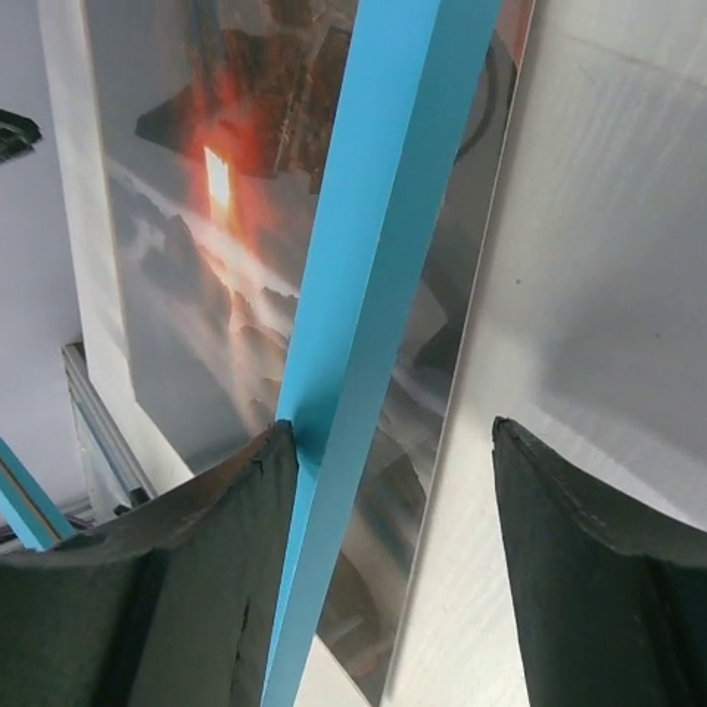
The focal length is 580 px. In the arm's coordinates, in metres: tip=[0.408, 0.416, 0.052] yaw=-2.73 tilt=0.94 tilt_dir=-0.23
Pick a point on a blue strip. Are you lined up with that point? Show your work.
Blue strip: at (419, 50)
Going straight down, the gripper lands at: (396, 429)
Gap right in the picture ≈ 0.014 m
Gap up in the picture ≈ 0.085 m
Picture right, in the arm's axes = (cos(yaw), sin(yaw)) = (cos(-2.73), sin(-2.73)) = (-0.916, -0.400)
Picture up, in the arm's axes = (-sin(yaw), cos(yaw)) = (0.400, -0.916)
Move = gap right × picture right + gap up × picture up = 0.014 × (-0.916, -0.400) + 0.085 × (0.400, -0.916) = (0.021, -0.083) m
Target = tip + move = (0.408, 0.416) + (0.021, -0.083) = (0.429, 0.333) m
Length of the move = √(0.021² + (-0.083)²) = 0.086 m
Lined up (within 0.02 m)? 0.086 ≥ 0.02, so no
